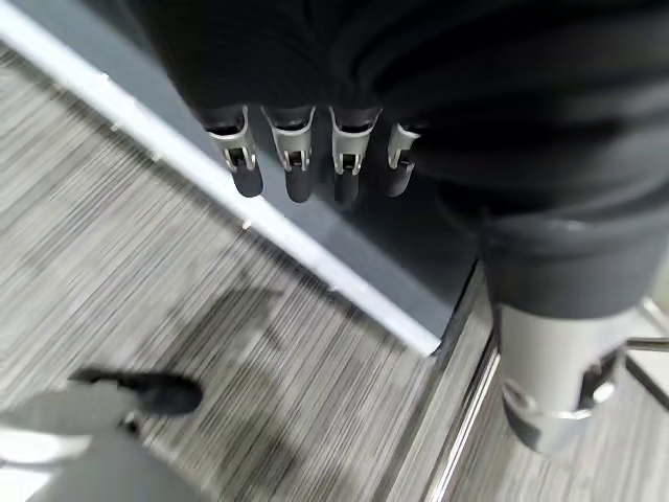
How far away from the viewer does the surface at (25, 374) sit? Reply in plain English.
The surface at (25, 374) sits about 477 millimetres away.

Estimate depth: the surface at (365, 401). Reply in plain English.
661 millimetres, roughly.

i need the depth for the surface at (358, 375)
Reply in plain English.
The camera is 663 millimetres from the surface at (358, 375).

